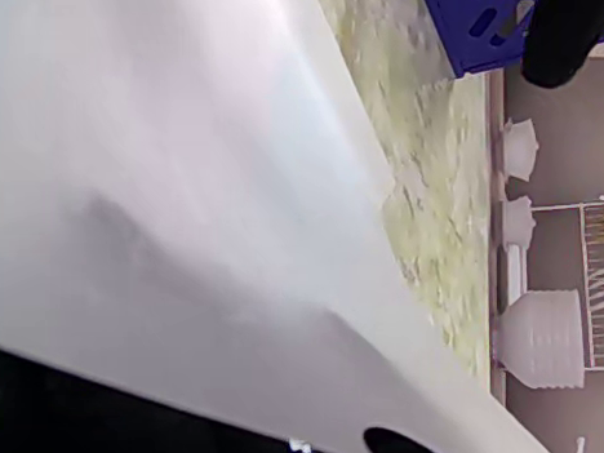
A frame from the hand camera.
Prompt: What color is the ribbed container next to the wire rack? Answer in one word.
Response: White

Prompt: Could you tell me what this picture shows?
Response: A large smooth white surface fills much of a sideways view, with a mottled greenish-yellow countertop, a bluish-purple slotted plastic item, and white containers and a rack in the background.

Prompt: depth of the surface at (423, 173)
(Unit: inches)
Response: 16.2 in.

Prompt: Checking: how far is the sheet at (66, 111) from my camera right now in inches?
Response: 5.6 in.

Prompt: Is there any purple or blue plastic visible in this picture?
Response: Yes, there is a bluish-purple plastic item with slots at the top.

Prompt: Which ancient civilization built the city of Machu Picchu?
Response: The Inca built Machu Picchu in the 15th century.

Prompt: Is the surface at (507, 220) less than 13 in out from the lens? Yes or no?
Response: No.

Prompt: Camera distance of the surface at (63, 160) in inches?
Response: 5.4 in.

